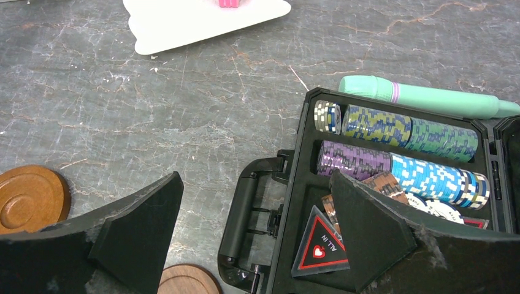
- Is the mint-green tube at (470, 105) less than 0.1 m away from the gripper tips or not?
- No.
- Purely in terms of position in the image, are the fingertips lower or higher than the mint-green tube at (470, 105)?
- Lower.
